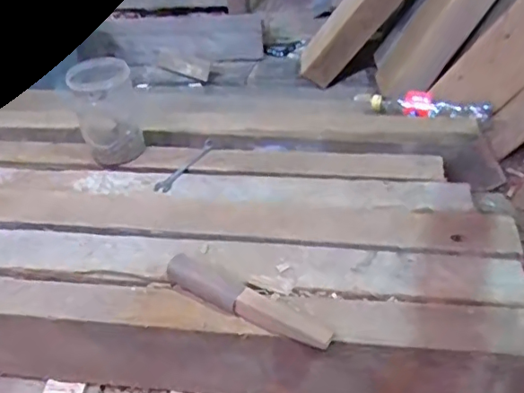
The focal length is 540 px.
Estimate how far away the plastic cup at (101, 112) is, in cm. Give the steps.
Endpoints: (94, 57), (117, 165)
True size ~ 18.4 cm
Size in pixels = sqrt((117 - 94)**2 + (165 - 57)**2) = 110 px
Distance = focal length * true size / size in pixels = 540 * 18.4 / 110 = 90.3 cm
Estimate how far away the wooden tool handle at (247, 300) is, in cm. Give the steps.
Endpoints: (168, 262), (331, 342)
True size ~ 21.2 cm
Size in pixels = sqrt((331 - 168)**2 + (342 - 262)**2) = 182 px
Distance = focal length * true size / size in pixels = 540 * 21.2 / 182 = 62.9 cm
